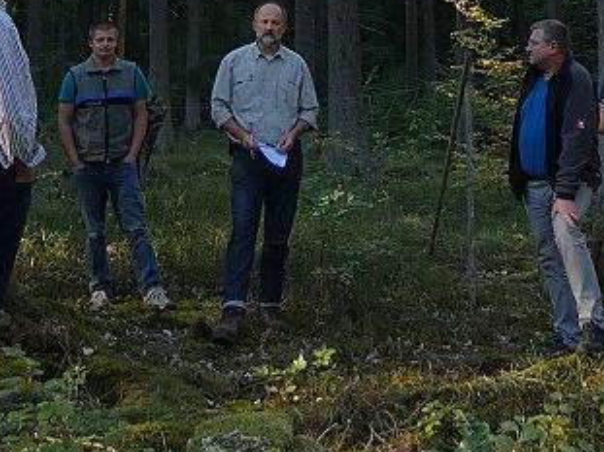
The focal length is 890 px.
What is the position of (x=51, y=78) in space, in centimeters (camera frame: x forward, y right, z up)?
(2832, -793, 469)

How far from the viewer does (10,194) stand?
3.79 metres

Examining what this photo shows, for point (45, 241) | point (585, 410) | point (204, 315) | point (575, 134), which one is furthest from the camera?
point (45, 241)

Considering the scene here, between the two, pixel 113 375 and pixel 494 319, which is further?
pixel 494 319

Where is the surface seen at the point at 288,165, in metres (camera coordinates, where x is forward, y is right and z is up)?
(5.68, -0.08, 0.39)

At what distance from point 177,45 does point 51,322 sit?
2904 cm

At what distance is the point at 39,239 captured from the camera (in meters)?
7.01

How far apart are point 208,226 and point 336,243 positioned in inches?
55.9

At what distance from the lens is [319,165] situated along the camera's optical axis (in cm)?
1009

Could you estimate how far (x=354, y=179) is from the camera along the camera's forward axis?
928 centimetres

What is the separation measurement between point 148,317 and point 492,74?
12.8 ft

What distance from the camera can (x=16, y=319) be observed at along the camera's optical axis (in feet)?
15.7

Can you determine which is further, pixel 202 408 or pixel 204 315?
pixel 204 315

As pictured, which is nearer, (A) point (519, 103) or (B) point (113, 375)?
(B) point (113, 375)

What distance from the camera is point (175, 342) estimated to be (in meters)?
5.35

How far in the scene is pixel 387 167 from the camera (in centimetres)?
1218

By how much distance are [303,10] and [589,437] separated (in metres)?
17.4

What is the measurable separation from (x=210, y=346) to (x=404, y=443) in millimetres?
1920

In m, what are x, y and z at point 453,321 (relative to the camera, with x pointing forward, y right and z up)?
(5.88, 1.01, -0.63)

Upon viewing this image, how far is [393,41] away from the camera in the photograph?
3308 cm

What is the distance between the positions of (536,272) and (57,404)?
542cm

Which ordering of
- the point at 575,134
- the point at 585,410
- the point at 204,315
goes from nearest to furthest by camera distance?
1. the point at 585,410
2. the point at 575,134
3. the point at 204,315

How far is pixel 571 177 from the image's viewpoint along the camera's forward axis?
4.84 meters
